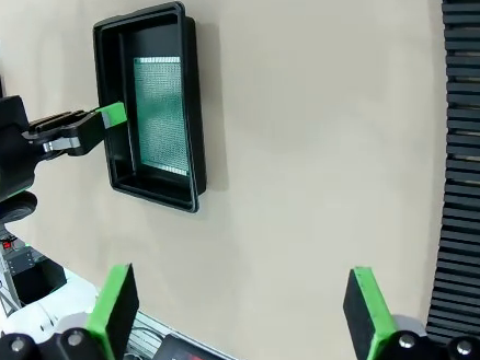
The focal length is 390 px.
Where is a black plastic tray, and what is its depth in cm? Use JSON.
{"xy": [146, 46], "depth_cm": 38.7}
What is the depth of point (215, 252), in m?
0.403
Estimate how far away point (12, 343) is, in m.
0.086
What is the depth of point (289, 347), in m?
0.373
